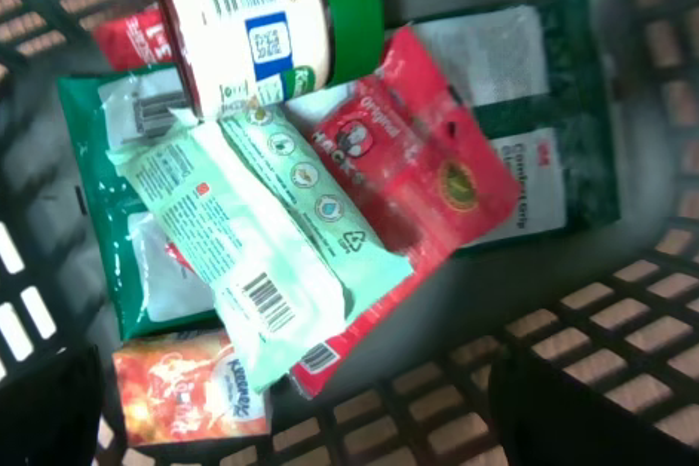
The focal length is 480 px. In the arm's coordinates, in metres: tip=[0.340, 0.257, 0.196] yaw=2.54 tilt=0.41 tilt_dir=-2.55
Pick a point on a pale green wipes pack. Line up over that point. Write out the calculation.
Pale green wipes pack: at (232, 229)
Spot straight below the gripper: (249, 259)
Offset right in the image ≈ -0.008 m
Offset up in the image ≈ 0.012 m
Image right, in the arm's axes = (cos(yaw), sin(yaw)) = (cos(2.54), sin(2.54)) = (-0.824, 0.566)
Image up, in the arm's axes = (-sin(yaw), cos(yaw)) = (-0.566, -0.824)
Move = offset right × image right + offset up × image up = -0.008 × (-0.824, 0.566) + 0.012 × (-0.566, -0.824) = (0.000, -0.014) m
Goal = tip + move = (0.340, 0.257) + (0.000, -0.014) = (0.340, 0.243) m
Length of the move = √(0.000² + (-0.014)²) = 0.014 m
Lined up before the move (within 0.02 m)? 0.014 < 0.02, so yes
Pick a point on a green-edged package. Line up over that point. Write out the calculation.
Green-edged package: at (168, 304)
Spot straight below the gripper: (249, 259)
Offset right in the image ≈ -0.040 m
Offset up in the image ≈ -0.035 m
Image right, in the arm's axes = (cos(yaw), sin(yaw)) = (cos(2.54), sin(2.54)) = (-0.824, 0.566)
Image up, in the arm's axes = (-sin(yaw), cos(yaw)) = (-0.566, -0.824)
Move = offset right × image right + offset up × image up = -0.040 × (-0.824, 0.566) + (-0.035) × (-0.566, -0.824) = (0.053, 0.006) m
Goal = tip + move = (0.340, 0.257) + (0.053, 0.006) = (0.393, 0.263) m
Length of the move = √(0.053² + 0.006²) = 0.053 m
Lined up before the move (within 0.02 m)? 0.053 ≥ 0.02, so no
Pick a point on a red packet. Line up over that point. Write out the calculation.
Red packet: at (129, 36)
Spot straight below the gripper: (249, 259)
Offset right in the image ≈ -0.055 m
Offset up in the image ≈ 0.102 m
Image right, in the arm's axes = (cos(yaw), sin(yaw)) = (cos(2.54), sin(2.54)) = (-0.824, 0.566)
Image up, in the arm's axes = (-sin(yaw), cos(yaw)) = (-0.566, -0.824)
Move = offset right × image right + offset up × image up = -0.055 × (-0.824, 0.566) + 0.102 × (-0.566, -0.824) = (-0.012, -0.115) m
Goal = tip + move = (0.340, 0.257) + (-0.012, -0.115) = (0.328, 0.142) m
Length of the move = √((-0.012)² + (-0.115)²) = 0.116 m
Lined up before the move (within 0.02 m)? 0.116 ≥ 0.02, so no
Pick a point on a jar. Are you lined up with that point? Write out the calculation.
Jar: at (270, 5)
Spot straight below the gripper: (249, 259)
Offset right in the image ≈ 0.007 m
Offset up in the image ≈ 0.102 m
Image right, in the arm's axes = (cos(yaw), sin(yaw)) = (cos(2.54), sin(2.54)) = (-0.824, 0.566)
Image up, in the arm's axes = (-sin(yaw), cos(yaw)) = (-0.566, -0.824)
Move = offset right × image right + offset up × image up = 0.007 × (-0.824, 0.566) + 0.102 × (-0.566, -0.824) = (-0.063, -0.080) m
Goal = tip + move = (0.340, 0.257) + (-0.063, -0.080) = (0.277, 0.177) m
Length of the move = √((-0.063)² + (-0.080)²) = 0.102 m
Lined up (within 0.02 m)? 0.102 ≥ 0.02, so no
